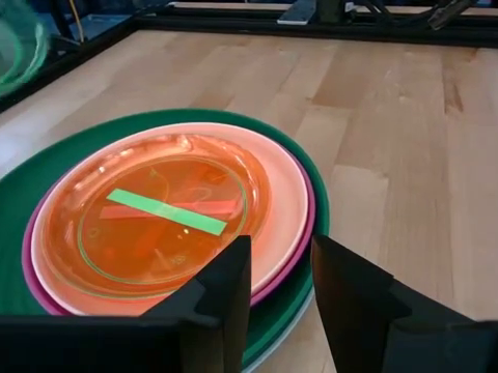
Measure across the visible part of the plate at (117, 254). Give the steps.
Physical size ~ 16.4 cm
Opposite edges: (42, 283), (244, 150)
Size in pixels = sqrt((244 - 42)**2 + (283 - 150)**2) = 242 px
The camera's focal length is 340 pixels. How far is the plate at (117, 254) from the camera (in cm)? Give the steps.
Depth = focal length * physical size / size in pixels = 340 * 16.4 / 242 = 23.0 cm
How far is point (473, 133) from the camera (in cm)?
32.6
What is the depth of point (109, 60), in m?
0.54
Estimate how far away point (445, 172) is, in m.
0.29
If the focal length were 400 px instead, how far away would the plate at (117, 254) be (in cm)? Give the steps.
Depth = focal length * physical size / size in pixels = 400 * 16.4 / 242 = 27.1 cm
